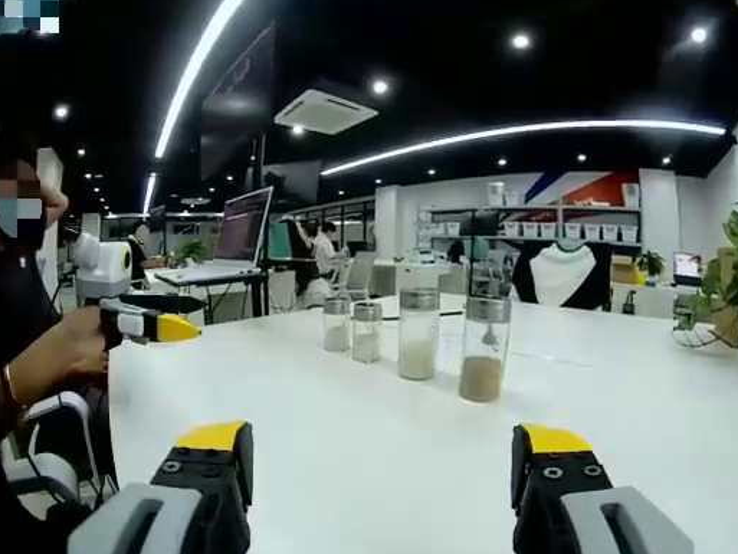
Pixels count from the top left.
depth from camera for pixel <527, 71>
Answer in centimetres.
Looking through the camera, pixel <527, 71> is about 235.1 centimetres away.

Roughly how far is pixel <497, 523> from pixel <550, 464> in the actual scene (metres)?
The vector from pixel <497, 523> to pixel <550, 464> has a length of 0.130 metres.

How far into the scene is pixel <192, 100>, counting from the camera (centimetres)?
The depth of pixel <192, 100> is 262.3 centimetres.

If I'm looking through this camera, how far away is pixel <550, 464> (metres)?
The range from the camera to pixel <550, 464> is 0.067 metres.

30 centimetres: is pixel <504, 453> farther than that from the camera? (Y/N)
N

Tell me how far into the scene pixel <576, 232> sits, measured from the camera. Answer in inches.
Pixel <576, 232> sits 156.2 inches from the camera.

